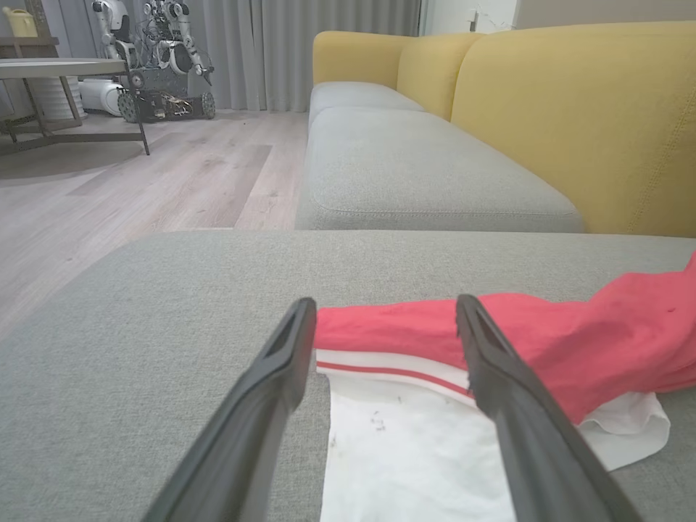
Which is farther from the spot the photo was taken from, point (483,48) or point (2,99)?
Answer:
Point (2,99).
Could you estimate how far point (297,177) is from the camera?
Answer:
Around 183.8cm.
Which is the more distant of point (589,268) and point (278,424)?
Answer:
Point (589,268).
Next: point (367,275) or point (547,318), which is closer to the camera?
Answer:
Point (547,318).
